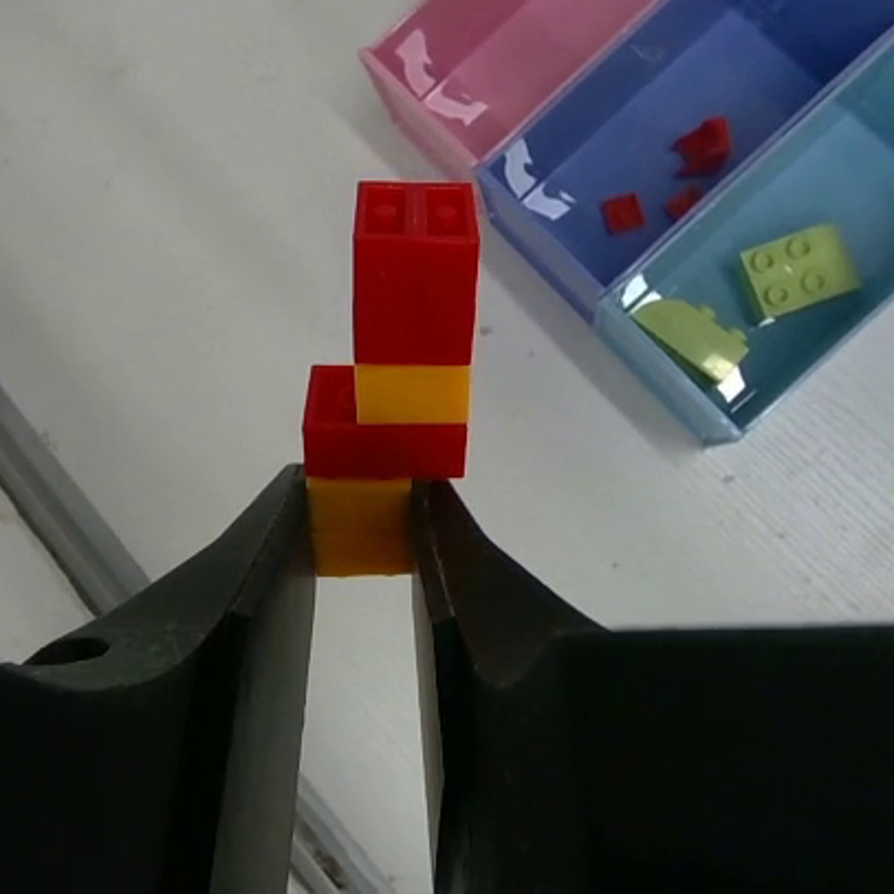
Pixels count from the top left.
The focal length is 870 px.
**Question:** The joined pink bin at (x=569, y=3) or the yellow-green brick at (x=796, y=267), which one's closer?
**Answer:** yellow-green brick

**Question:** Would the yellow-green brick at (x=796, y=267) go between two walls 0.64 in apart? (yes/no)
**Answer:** No

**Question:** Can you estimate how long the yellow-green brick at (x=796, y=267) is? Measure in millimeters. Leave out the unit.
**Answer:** 46

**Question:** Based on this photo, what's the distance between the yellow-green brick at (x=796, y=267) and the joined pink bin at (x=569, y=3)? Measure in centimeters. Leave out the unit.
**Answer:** 17.3

